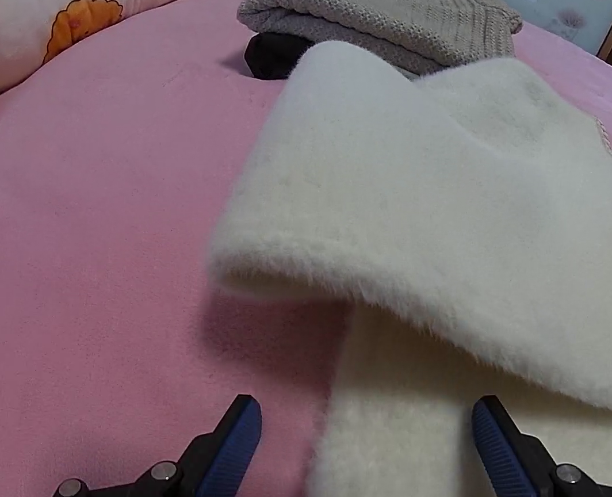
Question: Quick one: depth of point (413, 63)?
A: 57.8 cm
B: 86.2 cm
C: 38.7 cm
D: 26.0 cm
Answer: D

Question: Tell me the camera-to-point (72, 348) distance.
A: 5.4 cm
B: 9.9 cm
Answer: B

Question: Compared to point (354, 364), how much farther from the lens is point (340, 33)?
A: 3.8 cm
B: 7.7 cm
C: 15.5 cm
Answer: C

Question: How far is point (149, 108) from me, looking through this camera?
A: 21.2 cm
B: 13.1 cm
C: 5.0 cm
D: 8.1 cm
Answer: A

